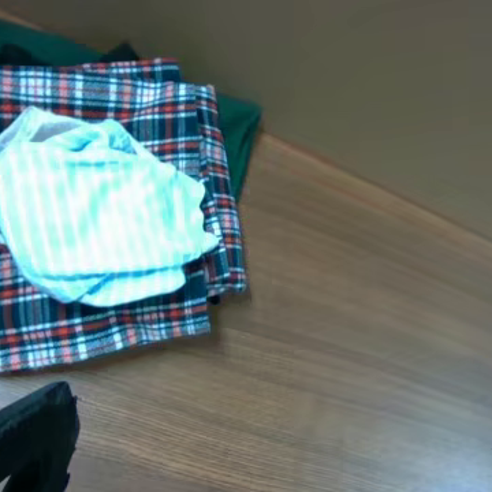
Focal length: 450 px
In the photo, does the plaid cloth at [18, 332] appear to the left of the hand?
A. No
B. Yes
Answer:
B
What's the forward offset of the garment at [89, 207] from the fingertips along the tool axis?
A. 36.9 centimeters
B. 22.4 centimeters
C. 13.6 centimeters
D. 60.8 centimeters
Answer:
B
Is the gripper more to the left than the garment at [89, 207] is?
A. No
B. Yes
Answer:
A
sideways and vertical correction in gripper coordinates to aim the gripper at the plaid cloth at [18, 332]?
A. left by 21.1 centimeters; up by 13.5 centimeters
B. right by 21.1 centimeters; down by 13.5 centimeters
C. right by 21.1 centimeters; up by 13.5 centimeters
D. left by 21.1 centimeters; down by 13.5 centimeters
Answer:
D
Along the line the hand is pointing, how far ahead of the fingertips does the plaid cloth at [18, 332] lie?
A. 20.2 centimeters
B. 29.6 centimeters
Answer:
A
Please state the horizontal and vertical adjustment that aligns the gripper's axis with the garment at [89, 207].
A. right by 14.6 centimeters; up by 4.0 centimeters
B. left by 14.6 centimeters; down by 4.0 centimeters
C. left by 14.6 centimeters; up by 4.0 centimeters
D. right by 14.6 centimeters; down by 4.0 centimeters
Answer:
B
